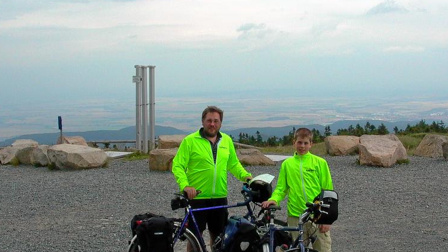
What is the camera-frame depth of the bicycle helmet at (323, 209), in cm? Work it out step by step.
Edge pixels: (325, 189), (325, 224)
True size across the view ~ 28.6 cm
Apparent size = 224 - 189 = 35 px
Focal length ~ 590 px
Depth = focal length * true size / apparent size = 590 * 28.6 / 35 = 482.1 cm
